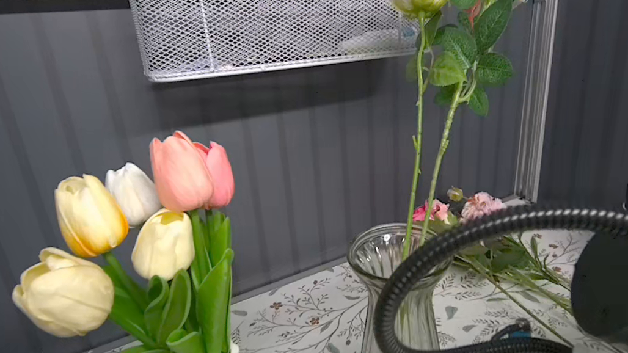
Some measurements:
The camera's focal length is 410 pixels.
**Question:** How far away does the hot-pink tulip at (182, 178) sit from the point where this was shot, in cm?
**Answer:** 24.7

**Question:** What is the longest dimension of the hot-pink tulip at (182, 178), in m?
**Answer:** 0.043

